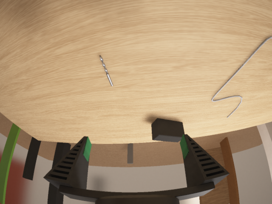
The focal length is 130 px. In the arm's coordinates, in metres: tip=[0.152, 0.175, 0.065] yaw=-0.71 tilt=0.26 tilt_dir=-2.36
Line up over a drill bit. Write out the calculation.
Drill bit: pixel (106, 71)
Going straight down, the gripper lands at: (136, 64)
Error right in the picture ≈ -0.046 m
Error up in the picture ≈ -0.011 m
Picture right, in the arm's axes = (cos(yaw), sin(yaw)) = (cos(-0.71), sin(-0.71)) = (0.758, -0.652)
Picture up, in the arm's axes = (-sin(yaw), cos(yaw)) = (0.652, 0.758)
Move = error right * picture right + error up * picture up = -0.046 * (0.758, -0.652) + (-0.011) * (0.652, 0.758) = (-0.042, 0.022) m
New position = tip + move = (0.152, 0.175) + (-0.042, 0.022) = (0.110, 0.197) m
Length of the move = sqrt((-0.042)^2 + 0.022^2) = 0.047 m
Already lined up (within 0.02 m)? 0.047 >= 0.02, so no
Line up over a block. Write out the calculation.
Block: pixel (167, 130)
Going straight down, the gripper lands at: (136, 64)
Error right in the picture ≈ 0.074 m
Error up in the picture ≈ -0.164 m
Picture right, in the arm's axes = (cos(yaw), sin(yaw)) = (cos(-0.71), sin(-0.71)) = (0.758, -0.652)
Picture up, in the arm's axes = (-sin(yaw), cos(yaw)) = (0.652, 0.758)
Move = error right * picture right + error up * picture up = 0.074 * (0.758, -0.652) + (-0.164) * (0.652, 0.758) = (-0.051, -0.173) m
New position = tip + move = (0.152, 0.175) + (-0.051, -0.173) = (0.101, 0.002) m
Length of the move = sqrt((-0.051)^2 + (-0.173)^2) = 0.180 m
Already lined up (within 0.02 m)? 0.180 >= 0.02, so no
